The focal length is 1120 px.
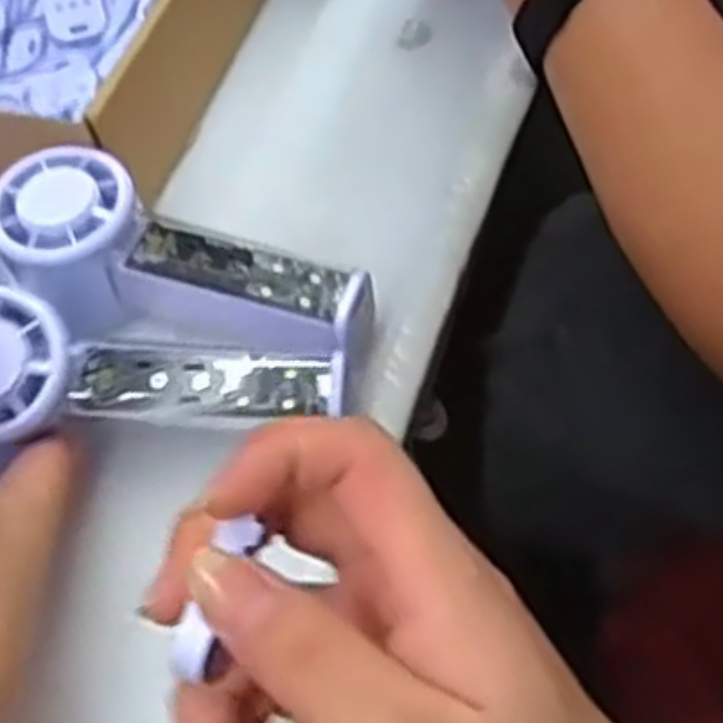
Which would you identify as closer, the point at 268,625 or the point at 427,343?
the point at 268,625

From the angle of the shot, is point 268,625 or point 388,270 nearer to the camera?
point 268,625

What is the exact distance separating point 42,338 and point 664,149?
23.1cm

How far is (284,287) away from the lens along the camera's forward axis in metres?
0.433

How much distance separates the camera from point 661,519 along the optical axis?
0.534 meters

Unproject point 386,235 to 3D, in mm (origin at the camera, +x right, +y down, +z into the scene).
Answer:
(11, -55, 482)

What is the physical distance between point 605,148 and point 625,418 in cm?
15.8

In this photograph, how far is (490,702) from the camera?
258 millimetres

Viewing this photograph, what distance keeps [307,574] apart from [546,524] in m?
0.267

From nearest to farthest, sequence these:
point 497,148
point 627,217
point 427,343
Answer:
point 627,217 < point 427,343 < point 497,148

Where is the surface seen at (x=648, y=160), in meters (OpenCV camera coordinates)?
(0.103, -0.072, 0.391)

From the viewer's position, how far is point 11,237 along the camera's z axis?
43.7 cm

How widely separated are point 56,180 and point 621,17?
0.757 ft

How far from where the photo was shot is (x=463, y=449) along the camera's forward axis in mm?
555

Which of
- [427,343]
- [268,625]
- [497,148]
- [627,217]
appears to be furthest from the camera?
[497,148]

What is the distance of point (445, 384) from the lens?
55.1 centimetres

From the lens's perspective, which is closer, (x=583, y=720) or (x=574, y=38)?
(x=583, y=720)

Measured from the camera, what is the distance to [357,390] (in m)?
0.445

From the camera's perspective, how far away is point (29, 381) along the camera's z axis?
0.398 m

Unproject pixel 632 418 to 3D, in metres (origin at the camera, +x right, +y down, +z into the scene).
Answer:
(0.126, 0.026, 0.521)

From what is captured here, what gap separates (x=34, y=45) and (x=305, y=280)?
22.9 centimetres

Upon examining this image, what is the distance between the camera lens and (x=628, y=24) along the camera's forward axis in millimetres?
407
